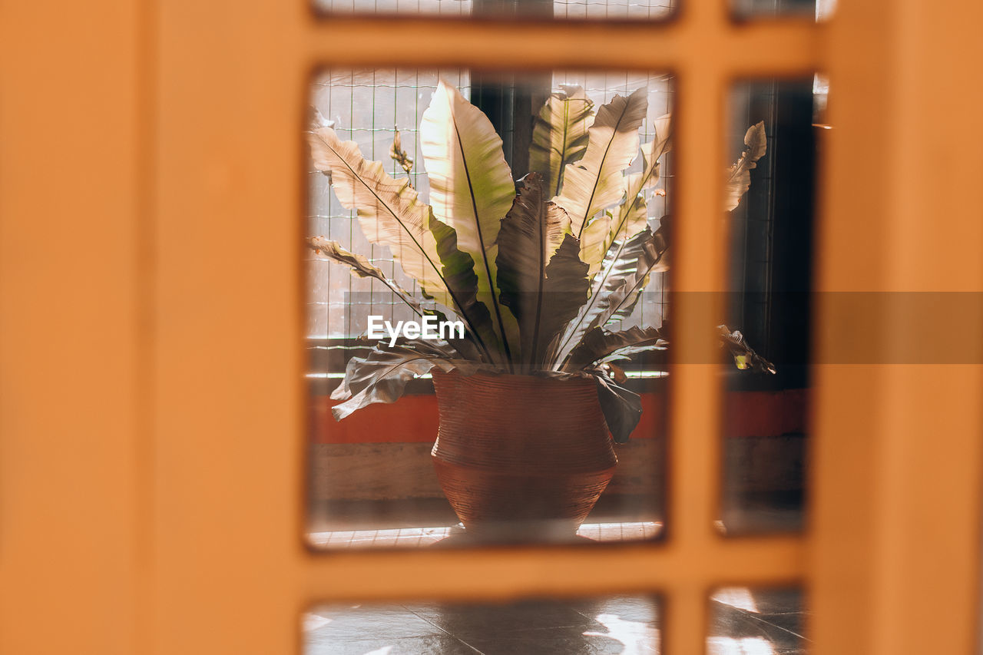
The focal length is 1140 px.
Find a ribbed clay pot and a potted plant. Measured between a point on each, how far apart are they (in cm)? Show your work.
Ribbed clay pot: at (520, 454), depth: about 215.5 cm
Potted plant: at (516, 298), depth: about 223.9 cm
Gap in the image plane: about 29.6 cm
Depth gap = 223.9 - 215.5 = 8.4 cm
Total distance = sqrt(gap in the image plane^2 + depth gap^2) = sqrt(29.6^2 + 8.4^2) = 30.8 cm
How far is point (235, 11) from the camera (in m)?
0.987
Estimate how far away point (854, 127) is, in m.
1.007
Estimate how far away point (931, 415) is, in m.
0.998
